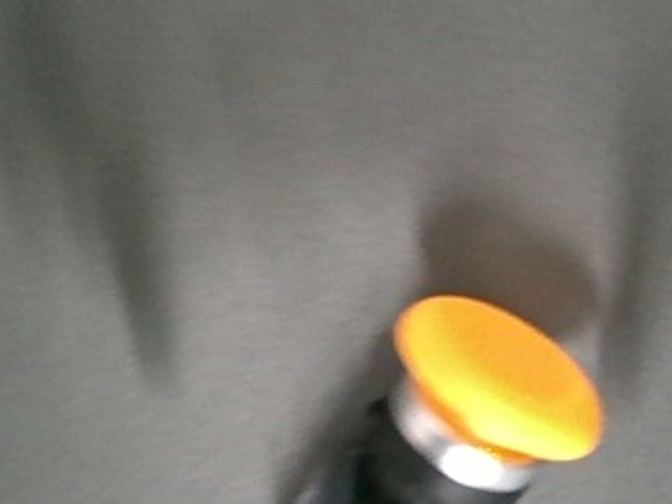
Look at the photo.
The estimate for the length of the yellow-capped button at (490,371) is 0.04 m.
